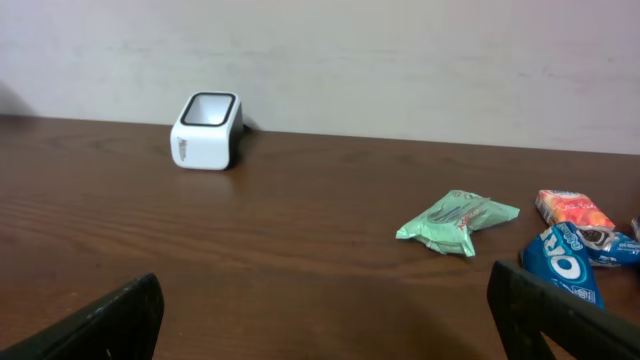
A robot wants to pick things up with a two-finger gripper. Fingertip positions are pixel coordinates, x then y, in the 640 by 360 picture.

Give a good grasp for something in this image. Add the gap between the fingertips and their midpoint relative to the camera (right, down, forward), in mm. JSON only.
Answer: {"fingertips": [[415, 212], [492, 243]], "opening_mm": 89, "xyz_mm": [156, 56, 375]}

